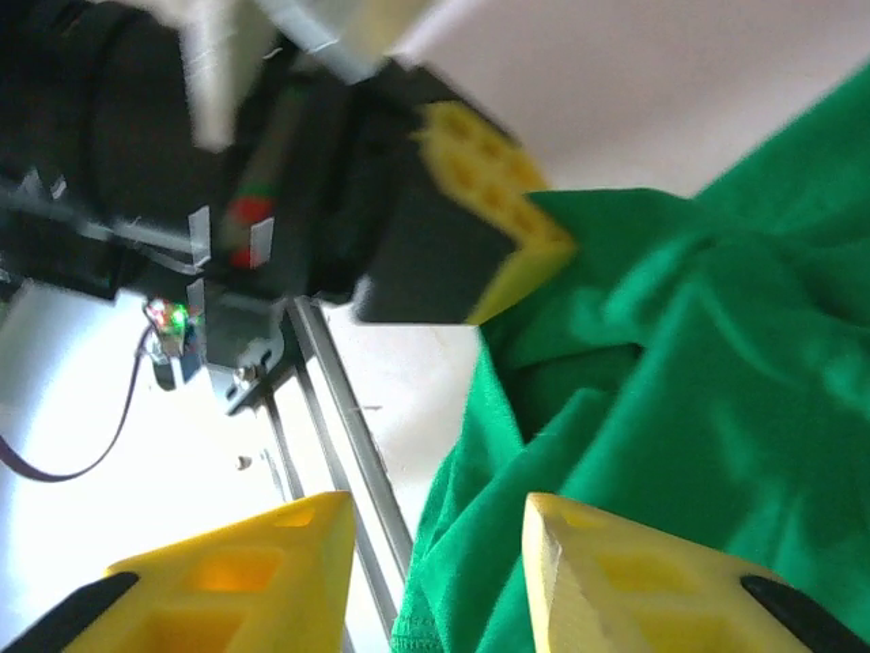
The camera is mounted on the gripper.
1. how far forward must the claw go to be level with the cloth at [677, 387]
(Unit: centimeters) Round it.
4 centimeters
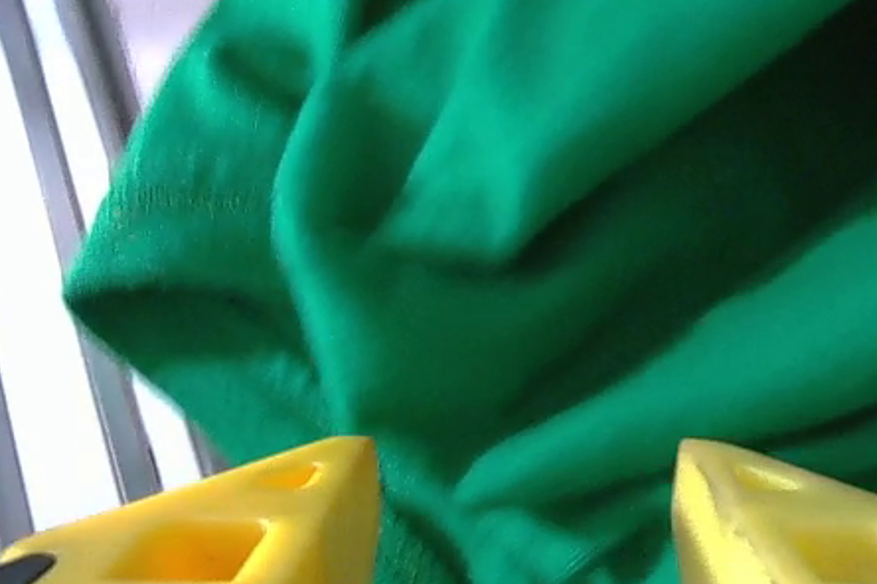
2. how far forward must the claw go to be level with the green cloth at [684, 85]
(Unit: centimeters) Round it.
3 centimeters
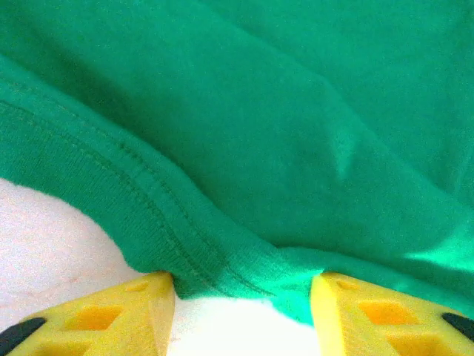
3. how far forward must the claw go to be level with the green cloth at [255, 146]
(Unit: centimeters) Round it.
3 centimeters
